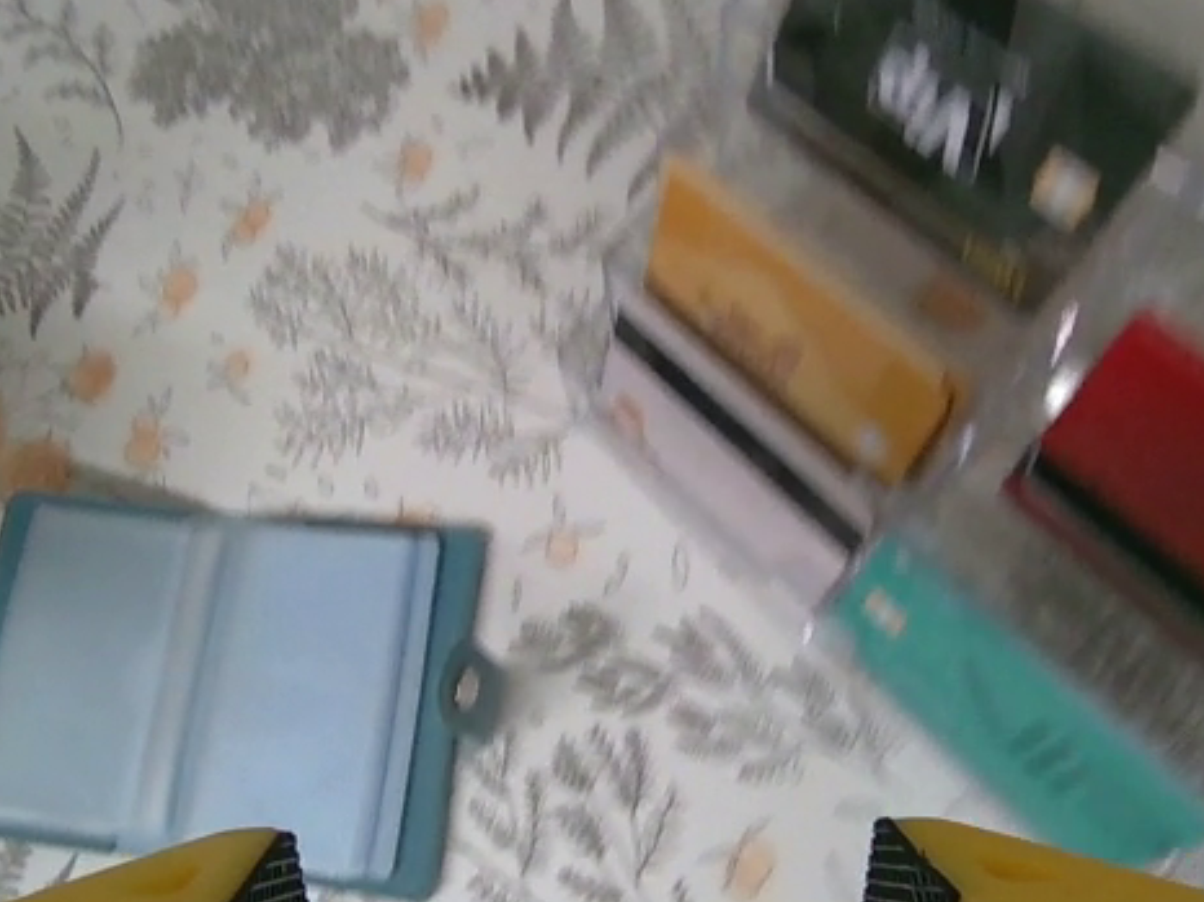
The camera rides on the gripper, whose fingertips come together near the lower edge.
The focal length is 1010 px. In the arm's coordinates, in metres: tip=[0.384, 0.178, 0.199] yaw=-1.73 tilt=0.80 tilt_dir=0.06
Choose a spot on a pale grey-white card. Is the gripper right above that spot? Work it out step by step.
Pale grey-white card: at (719, 451)
Spot straight below the gripper: (736, 851)
Offset right in the image ≈ 0.005 m
Offset up in the image ≈ 0.096 m
Image right, in the arm's axes = (cos(yaw), sin(yaw)) = (cos(-1.73), sin(-1.73)) = (-0.159, -0.987)
Image up, in the arm's axes = (-sin(yaw), cos(yaw)) = (0.987, -0.159)
Move = offset right × image right + offset up × image up = 0.005 × (-0.159, -0.987) + 0.096 × (0.987, -0.159) = (0.094, -0.020) m
New position = tip + move = (0.384, 0.178) + (0.094, -0.020) = (0.478, 0.158) m
Length of the move = √(0.094² + (-0.020)²) = 0.096 m
Lined up (within 0.02 m)? 0.096 ≥ 0.02, so no
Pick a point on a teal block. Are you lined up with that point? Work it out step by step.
Teal block: at (1006, 693)
Spot straight below the gripper: (736, 851)
Offset right in the image ≈ 0.064 m
Offset up in the image ≈ 0.032 m
Image right, in the arm's axes = (cos(yaw), sin(yaw)) = (cos(-1.73), sin(-1.73)) = (-0.159, -0.987)
Image up, in the arm's axes = (-sin(yaw), cos(yaw)) = (0.987, -0.159)
Move = offset right × image right + offset up × image up = 0.064 × (-0.159, -0.987) + 0.032 × (0.987, -0.159) = (0.021, -0.068) m
New position = tip + move = (0.384, 0.178) + (0.021, -0.068) = (0.405, 0.110) m
Length of the move = √(0.021² + (-0.068)²) = 0.071 m
Lined up (within 0.02 m)? 0.071 ≥ 0.02, so no
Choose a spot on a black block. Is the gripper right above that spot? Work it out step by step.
Black block: at (967, 83)
Spot straight below the gripper: (736, 851)
Offset right in the image ≈ 0.064 m
Offset up in the image ≈ 0.144 m
Image right, in the arm's axes = (cos(yaw), sin(yaw)) = (cos(-1.73), sin(-1.73)) = (-0.159, -0.987)
Image up, in the arm's axes = (-sin(yaw), cos(yaw)) = (0.987, -0.159)
Move = offset right × image right + offset up × image up = 0.064 × (-0.159, -0.987) + 0.144 × (0.987, -0.159) = (0.132, -0.086) m
New position = tip + move = (0.384, 0.178) + (0.132, -0.086) = (0.516, 0.092) m
Length of the move = √(0.132² + (-0.086)²) = 0.158 m
Lined up (within 0.02 m)? 0.158 ≥ 0.02, so no
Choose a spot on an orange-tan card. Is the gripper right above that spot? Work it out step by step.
Orange-tan card: at (799, 319)
Spot straight below the gripper: (736, 851)
Offset right in the image ≈ 0.027 m
Offset up in the image ≈ 0.114 m
Image right, in the arm's axes = (cos(yaw), sin(yaw)) = (cos(-1.73), sin(-1.73)) = (-0.159, -0.987)
Image up, in the arm's axes = (-sin(yaw), cos(yaw)) = (0.987, -0.159)
Move = offset right × image right + offset up × image up = 0.027 × (-0.159, -0.987) + 0.114 × (0.987, -0.159) = (0.108, -0.045) m
New position = tip + move = (0.384, 0.178) + (0.108, -0.045) = (0.492, 0.133) m
Length of the move = √(0.108² + (-0.045)²) = 0.117 m
Lined up (within 0.02 m)? 0.117 ≥ 0.02, so no
